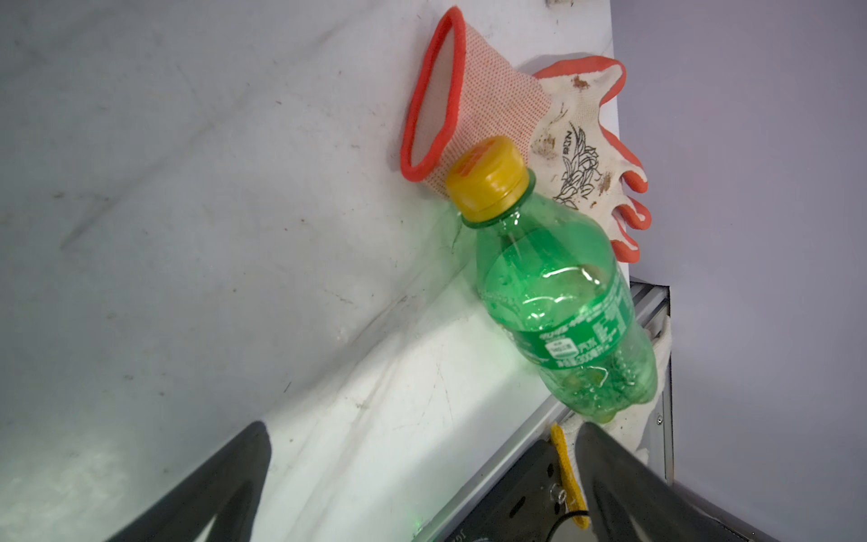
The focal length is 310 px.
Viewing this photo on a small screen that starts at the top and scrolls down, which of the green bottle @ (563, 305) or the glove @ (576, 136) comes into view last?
The green bottle.
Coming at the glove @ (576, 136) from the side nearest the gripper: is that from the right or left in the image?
Left.
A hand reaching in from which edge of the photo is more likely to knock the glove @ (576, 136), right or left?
Right.
